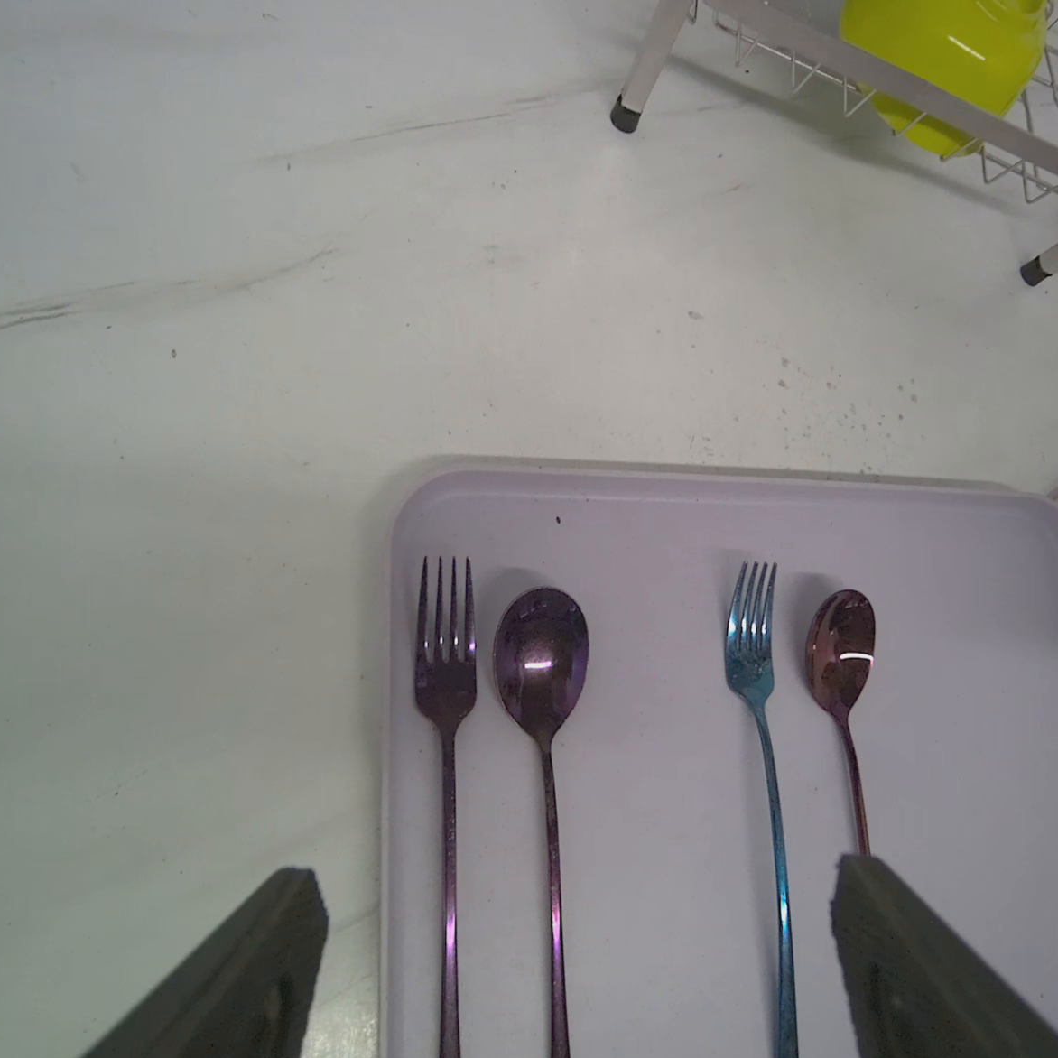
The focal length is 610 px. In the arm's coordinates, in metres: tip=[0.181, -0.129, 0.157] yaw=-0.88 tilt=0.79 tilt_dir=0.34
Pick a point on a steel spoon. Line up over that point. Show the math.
Steel spoon: pixel (544, 634)
Where the gripper would land: (406, 784)
Error right in the image ≈ 0.048 m
Error up in the image ≈ 0.051 m
Image right, in the arm's axes = (cos(yaw), sin(yaw)) = (cos(-0.88), sin(-0.88)) = (0.637, -0.771)
Image up, in the arm's axes = (-sin(yaw), cos(yaw)) = (0.771, 0.637)
Move = error right × image right + error up × image up = 0.048 × (0.637, -0.771) + 0.051 × (0.771, 0.637) = (0.070, -0.005) m
Goal = tip + move = (0.181, -0.129) + (0.070, -0.005) = (0.251, -0.134) m
Distance to move = √(0.070² + (-0.005)²) = 0.070 m
Lined up already (within 0.02 m)? 0.070 ≥ 0.02, so no
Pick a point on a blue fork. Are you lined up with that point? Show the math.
Blue fork: pixel (755, 589)
Where the gripper would land: (406, 784)
Error right in the image ≈ 0.158 m
Error up in the image ≈ 0.077 m
Image right, in the arm's axes = (cos(yaw), sin(yaw)) = (cos(-0.88), sin(-0.88)) = (0.637, -0.771)
Image up, in the arm's axes = (-sin(yaw), cos(yaw)) = (0.771, 0.637)
Move = error right × image right + error up × image up = 0.158 × (0.637, -0.771) + 0.077 × (0.771, 0.637) = (0.160, -0.073) m
Goal = tip + move = (0.181, -0.129) + (0.160, -0.073) = (0.341, -0.202) m
Distance to move = √(0.160² + (-0.073)²) = 0.176 m
Lined up (within 0.02 m)? 0.176 ≥ 0.02, so no
